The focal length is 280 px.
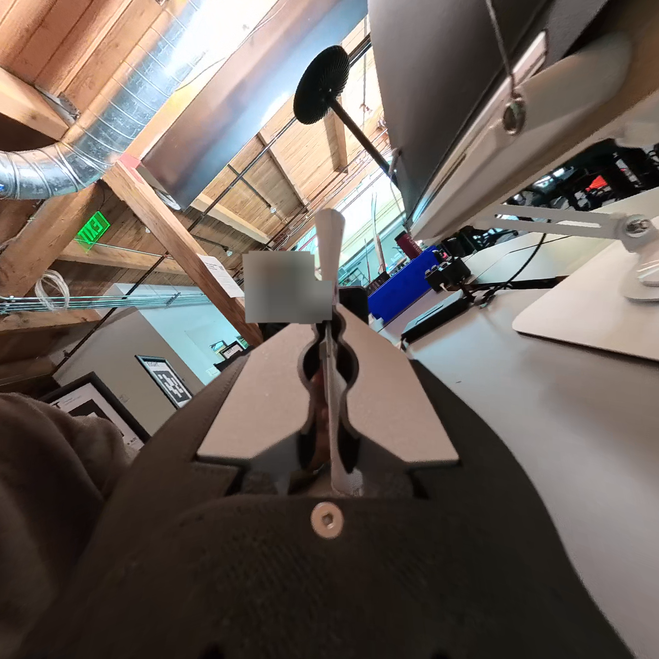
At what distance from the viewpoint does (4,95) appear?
1587mm

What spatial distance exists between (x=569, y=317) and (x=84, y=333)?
18.943 feet

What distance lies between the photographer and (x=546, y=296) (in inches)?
11.20

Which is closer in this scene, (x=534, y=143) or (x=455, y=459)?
(x=455, y=459)

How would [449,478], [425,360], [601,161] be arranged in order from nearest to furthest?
[449,478] → [425,360] → [601,161]

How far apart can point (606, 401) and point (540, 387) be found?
0.042 meters

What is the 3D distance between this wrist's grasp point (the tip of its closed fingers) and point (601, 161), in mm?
2638

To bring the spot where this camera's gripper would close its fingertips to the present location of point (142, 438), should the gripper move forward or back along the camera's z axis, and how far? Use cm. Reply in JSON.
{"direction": "forward", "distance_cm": 73.6}

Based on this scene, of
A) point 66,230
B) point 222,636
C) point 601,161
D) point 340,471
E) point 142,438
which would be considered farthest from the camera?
point 66,230

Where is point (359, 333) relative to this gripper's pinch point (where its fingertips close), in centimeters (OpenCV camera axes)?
(1.2, 1.6, -4.5)

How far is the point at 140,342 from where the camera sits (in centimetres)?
424.2

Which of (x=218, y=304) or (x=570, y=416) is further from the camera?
(x=218, y=304)

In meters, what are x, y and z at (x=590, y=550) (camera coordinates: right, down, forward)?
(0.098, 0.083, 0.104)

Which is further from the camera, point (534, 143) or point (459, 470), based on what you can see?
point (534, 143)

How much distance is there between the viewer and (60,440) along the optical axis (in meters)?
0.334

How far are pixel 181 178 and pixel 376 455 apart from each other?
2882mm

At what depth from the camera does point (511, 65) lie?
105 mm

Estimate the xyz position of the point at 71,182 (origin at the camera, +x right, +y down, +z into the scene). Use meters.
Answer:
(-1.691, -0.962, 1.813)

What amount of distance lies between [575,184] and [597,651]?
9.720ft

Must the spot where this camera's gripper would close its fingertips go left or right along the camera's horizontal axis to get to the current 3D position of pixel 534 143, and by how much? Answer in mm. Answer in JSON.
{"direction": "right", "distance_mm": 75}

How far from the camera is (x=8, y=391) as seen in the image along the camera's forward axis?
3.937 meters

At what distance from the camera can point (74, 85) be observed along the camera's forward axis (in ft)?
6.702

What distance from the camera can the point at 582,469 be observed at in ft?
0.424

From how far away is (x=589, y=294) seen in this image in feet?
0.767

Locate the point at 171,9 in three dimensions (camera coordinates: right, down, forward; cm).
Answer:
(-90.5, -182.8, 158.0)

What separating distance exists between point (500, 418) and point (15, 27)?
314.7 cm

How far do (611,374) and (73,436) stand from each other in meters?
0.541
